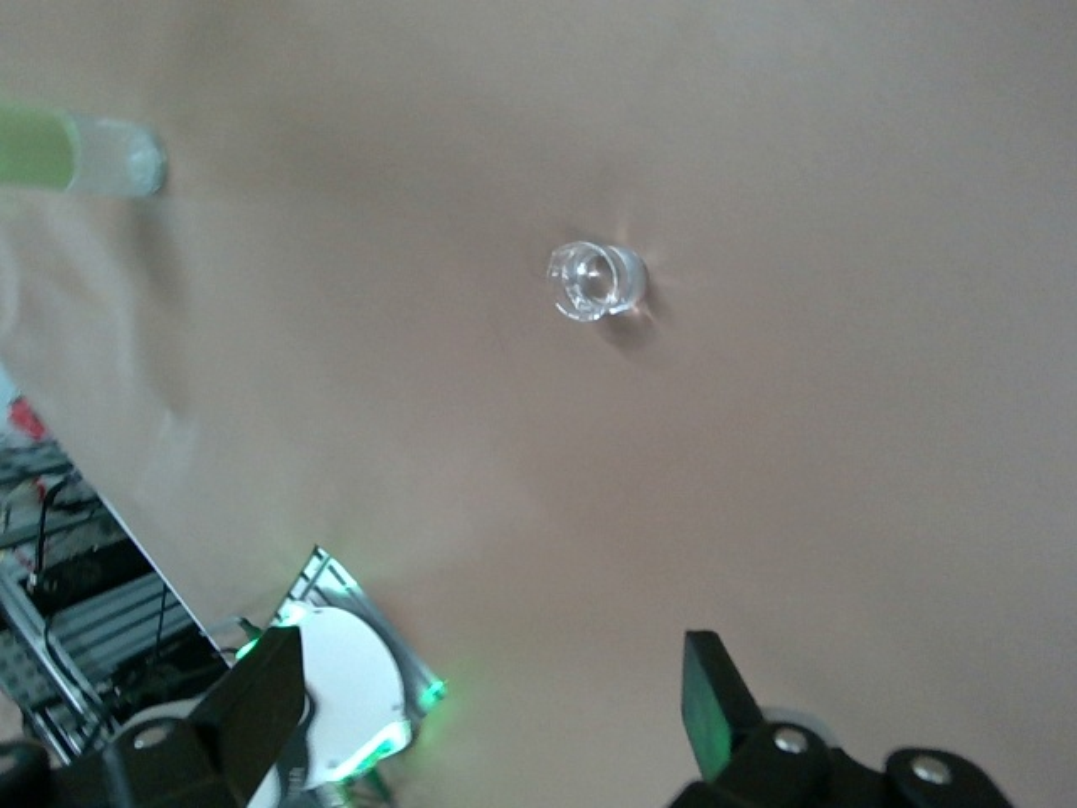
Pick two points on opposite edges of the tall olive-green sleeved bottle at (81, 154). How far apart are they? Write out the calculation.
Real size ≈ 7.5 cm
Edges: (77, 190), (86, 115)
Apparent size = √((86 - 77)² + (190 - 115)²) = 76 px
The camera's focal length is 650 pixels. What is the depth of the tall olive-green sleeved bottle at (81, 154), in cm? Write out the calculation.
Depth = focal length · real size / apparent size = 650 · 7.5 / 76 = 64.1 cm
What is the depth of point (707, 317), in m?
0.435
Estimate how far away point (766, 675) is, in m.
0.468
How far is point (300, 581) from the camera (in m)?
0.700
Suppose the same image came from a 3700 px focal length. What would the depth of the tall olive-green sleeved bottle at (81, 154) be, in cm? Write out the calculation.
Depth = focal length · real size / apparent size = 3700 · 7.5 / 76 = 365.1 cm
